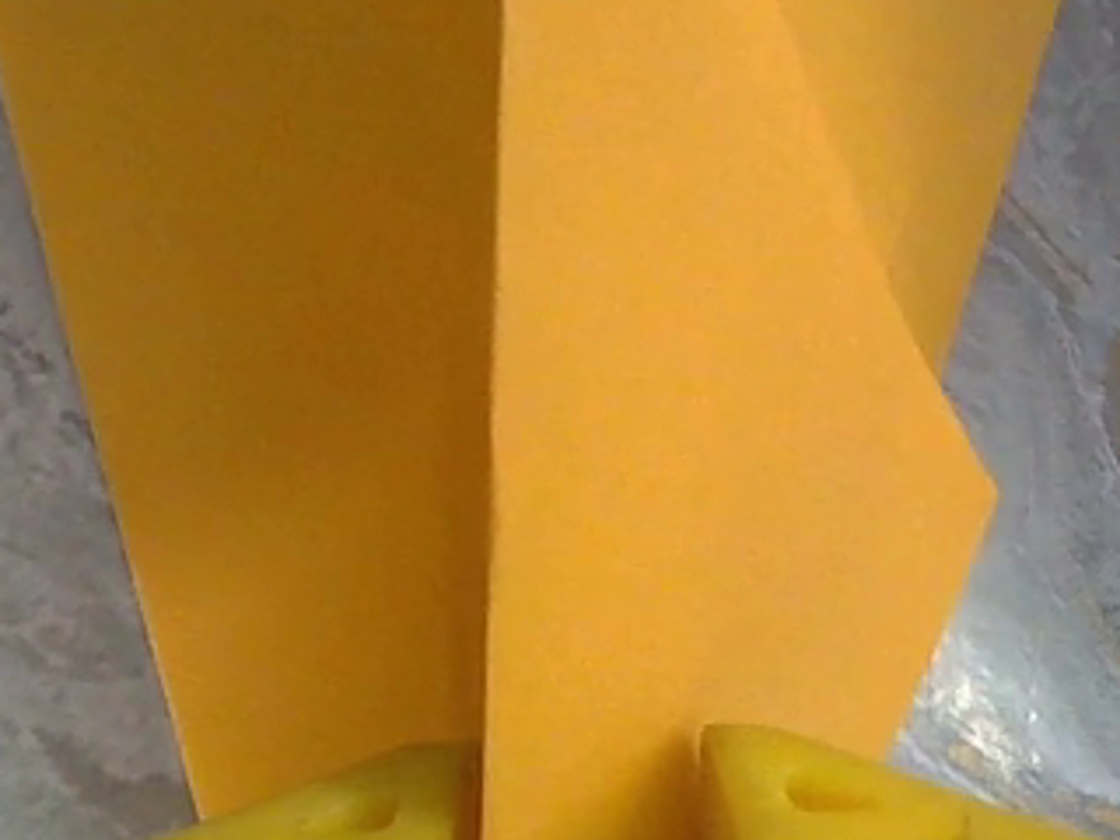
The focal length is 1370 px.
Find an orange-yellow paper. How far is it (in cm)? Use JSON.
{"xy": [582, 127], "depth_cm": 8.5}
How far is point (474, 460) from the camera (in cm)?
10.9
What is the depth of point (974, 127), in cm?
14.4
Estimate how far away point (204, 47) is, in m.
0.115
